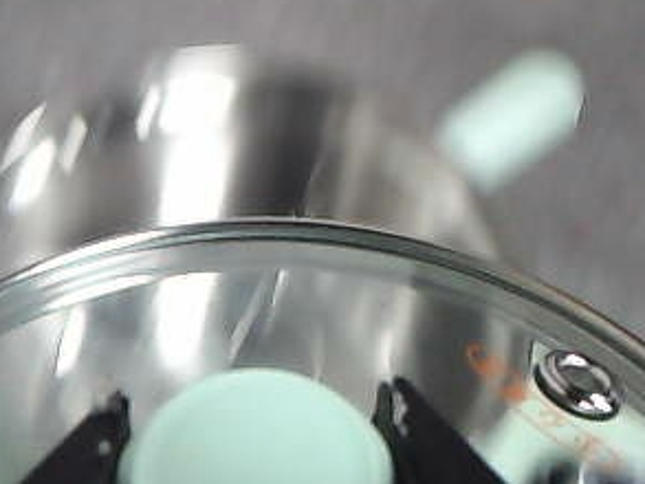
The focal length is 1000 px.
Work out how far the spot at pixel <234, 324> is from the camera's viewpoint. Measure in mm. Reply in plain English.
Relative to the camera, the spot at pixel <234, 324> sits at a depth of 180 millimetres.
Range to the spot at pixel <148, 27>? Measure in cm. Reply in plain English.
The camera is separated from the spot at pixel <148, 27> by 52.1 centimetres.
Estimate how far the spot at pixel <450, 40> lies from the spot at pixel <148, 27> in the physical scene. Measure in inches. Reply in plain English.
Taking depth into account, the spot at pixel <148, 27> and the spot at pixel <450, 40> are 6.6 inches apart.
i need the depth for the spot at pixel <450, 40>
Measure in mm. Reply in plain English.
Looking through the camera, the spot at pixel <450, 40> is about 555 millimetres away.
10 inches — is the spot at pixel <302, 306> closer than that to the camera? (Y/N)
Y
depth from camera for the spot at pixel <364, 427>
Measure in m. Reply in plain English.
Looking through the camera, the spot at pixel <364, 427> is about 0.104 metres away.
